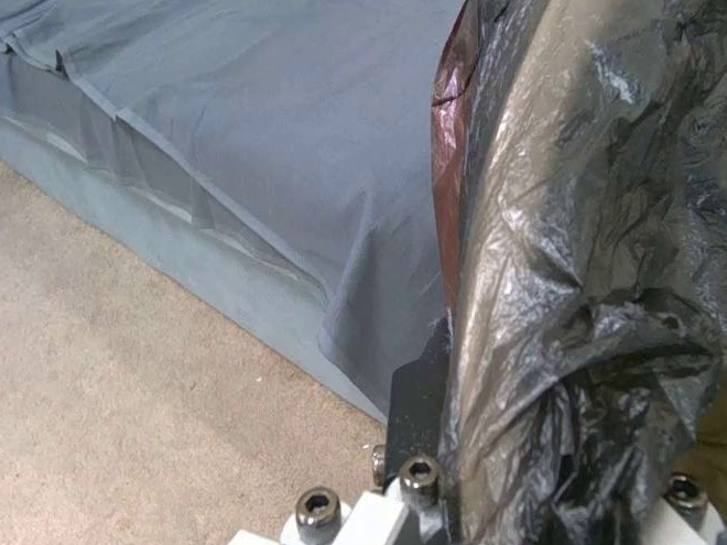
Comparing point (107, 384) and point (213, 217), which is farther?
point (107, 384)

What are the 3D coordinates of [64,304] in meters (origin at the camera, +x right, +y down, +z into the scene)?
(-0.502, 0.043, 0.970)

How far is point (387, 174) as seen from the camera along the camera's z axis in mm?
450

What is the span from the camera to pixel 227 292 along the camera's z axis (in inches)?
30.24

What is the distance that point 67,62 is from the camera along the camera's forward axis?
0.74 metres

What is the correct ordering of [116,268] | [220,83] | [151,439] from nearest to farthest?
[220,83] → [151,439] → [116,268]

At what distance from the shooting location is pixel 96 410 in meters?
0.80

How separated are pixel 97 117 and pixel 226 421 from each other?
321 millimetres

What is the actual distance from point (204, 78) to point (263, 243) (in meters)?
0.18

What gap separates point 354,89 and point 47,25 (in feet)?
1.91

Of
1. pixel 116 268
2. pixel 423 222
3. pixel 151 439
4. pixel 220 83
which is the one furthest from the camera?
pixel 116 268

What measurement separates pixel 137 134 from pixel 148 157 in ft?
0.08

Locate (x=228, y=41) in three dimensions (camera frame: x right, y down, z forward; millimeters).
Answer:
(-158, -207, 676)

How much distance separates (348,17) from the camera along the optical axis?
64.8cm

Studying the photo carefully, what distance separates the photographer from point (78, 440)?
765mm

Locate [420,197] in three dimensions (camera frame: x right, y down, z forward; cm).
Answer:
(4.8, -4.5, 44.0)

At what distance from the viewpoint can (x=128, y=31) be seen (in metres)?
0.78

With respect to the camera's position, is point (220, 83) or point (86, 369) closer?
point (220, 83)

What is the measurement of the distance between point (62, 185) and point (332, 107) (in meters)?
0.75

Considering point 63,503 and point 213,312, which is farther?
point 213,312

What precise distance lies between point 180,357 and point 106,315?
18.3 cm

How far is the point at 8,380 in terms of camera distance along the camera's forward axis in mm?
878

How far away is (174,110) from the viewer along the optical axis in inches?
23.34
